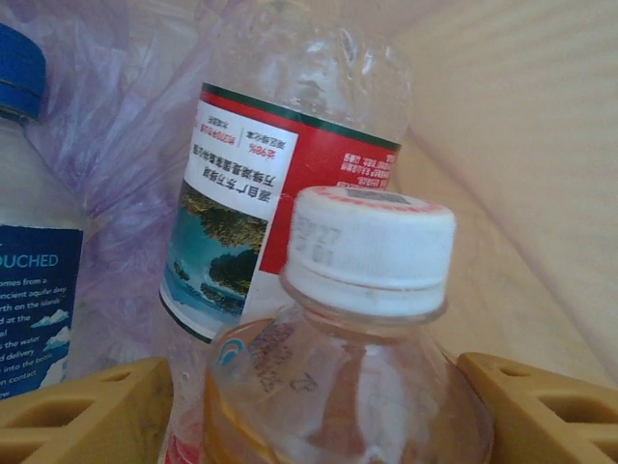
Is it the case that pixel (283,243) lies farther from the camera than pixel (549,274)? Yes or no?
No.

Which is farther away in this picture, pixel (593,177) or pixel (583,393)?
Pixel (593,177).

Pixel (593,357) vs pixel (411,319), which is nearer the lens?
Pixel (411,319).

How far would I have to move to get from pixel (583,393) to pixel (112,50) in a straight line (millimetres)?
162 mm.

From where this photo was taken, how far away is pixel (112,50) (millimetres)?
131 mm.

